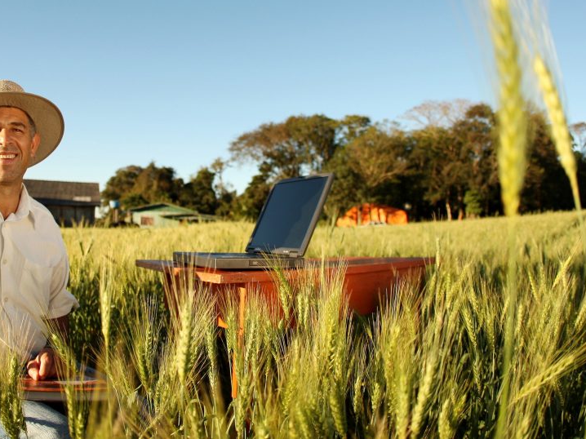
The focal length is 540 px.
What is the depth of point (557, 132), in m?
0.82
